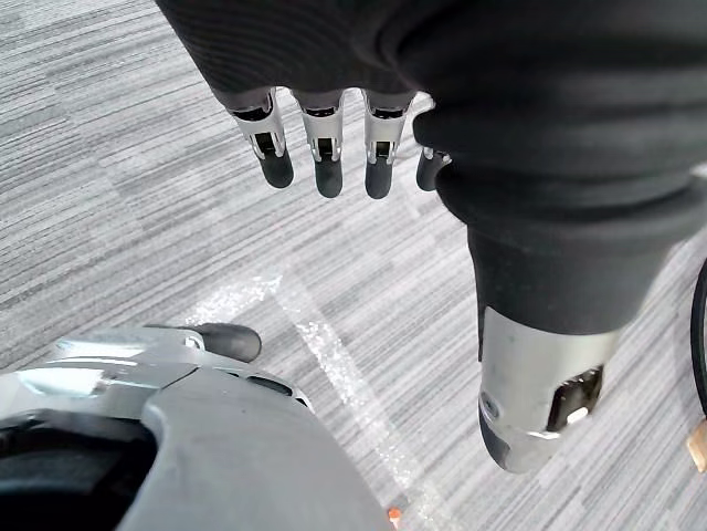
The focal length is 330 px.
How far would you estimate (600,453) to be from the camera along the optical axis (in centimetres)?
77.2

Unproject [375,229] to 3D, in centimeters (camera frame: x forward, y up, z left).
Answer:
(63.3, 8.8, -2.3)

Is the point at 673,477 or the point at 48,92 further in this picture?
the point at 673,477

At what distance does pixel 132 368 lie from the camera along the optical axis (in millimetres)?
194

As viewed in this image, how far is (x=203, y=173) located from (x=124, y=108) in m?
0.147

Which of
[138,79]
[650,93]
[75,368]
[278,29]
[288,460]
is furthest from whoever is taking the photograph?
[138,79]

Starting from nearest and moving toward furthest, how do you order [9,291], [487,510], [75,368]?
1. [75,368]
2. [9,291]
3. [487,510]

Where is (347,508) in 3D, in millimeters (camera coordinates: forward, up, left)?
(130, -90, 6)

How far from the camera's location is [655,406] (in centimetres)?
83.8

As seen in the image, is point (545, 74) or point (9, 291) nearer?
point (545, 74)

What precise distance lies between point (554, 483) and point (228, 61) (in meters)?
0.931

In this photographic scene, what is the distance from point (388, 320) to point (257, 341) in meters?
0.237

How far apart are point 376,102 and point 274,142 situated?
0.162 feet

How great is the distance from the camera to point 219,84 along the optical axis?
9.6 centimetres

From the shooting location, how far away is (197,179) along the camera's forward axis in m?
0.542

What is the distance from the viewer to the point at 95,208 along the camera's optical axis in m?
0.498

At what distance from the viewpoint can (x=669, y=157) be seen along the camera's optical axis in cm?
5.0

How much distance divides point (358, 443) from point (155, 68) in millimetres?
717

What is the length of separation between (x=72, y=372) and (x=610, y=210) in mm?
243

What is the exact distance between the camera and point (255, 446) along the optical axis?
0.134 meters

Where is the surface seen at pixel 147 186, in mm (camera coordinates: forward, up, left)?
(520, 139, 334)

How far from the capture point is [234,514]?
0.323 feet

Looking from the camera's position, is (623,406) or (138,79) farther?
(623,406)
